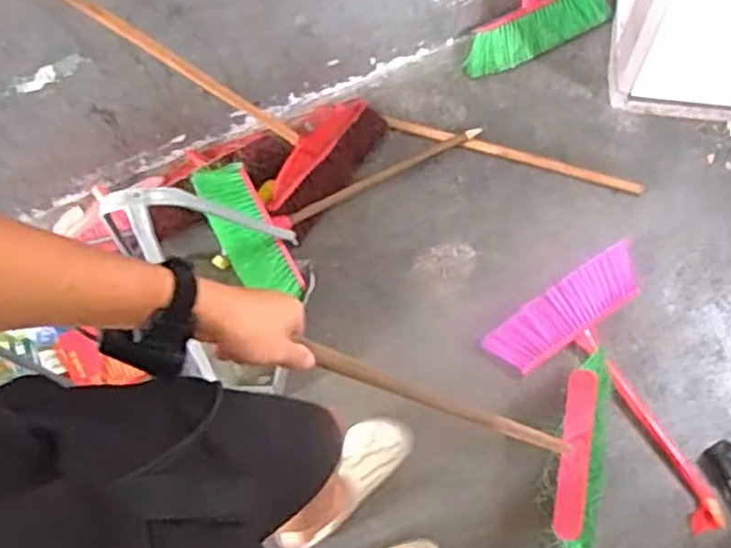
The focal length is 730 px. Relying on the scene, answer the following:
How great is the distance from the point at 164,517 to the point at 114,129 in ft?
3.772

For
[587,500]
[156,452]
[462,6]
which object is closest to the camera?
[156,452]

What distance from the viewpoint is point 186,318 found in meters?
0.576

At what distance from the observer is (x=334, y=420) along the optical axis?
94.2 centimetres

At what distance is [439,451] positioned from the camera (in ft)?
4.763

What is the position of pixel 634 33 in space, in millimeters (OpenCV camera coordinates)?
(540, -484, 1404)

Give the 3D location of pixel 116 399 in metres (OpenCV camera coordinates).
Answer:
(-0.203, 0.103, 0.623)

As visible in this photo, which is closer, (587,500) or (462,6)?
(587,500)

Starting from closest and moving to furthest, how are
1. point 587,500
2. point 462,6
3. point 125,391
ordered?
point 125,391 < point 587,500 < point 462,6

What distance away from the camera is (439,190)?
157.6cm

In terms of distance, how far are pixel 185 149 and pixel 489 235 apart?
2.315 ft

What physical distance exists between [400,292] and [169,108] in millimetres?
597

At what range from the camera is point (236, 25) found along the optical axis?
1.381m

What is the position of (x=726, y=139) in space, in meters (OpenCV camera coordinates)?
(0.810, -0.303, 1.558)

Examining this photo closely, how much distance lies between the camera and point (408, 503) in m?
1.436

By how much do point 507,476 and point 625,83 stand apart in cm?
87.2

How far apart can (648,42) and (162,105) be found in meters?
0.971

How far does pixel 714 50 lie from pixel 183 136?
1.134m

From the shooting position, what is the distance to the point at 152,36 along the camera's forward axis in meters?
1.338

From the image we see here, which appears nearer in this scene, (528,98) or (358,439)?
(358,439)

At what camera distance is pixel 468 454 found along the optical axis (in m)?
1.436

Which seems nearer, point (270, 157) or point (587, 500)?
point (587, 500)

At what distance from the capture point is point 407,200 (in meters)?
1.580
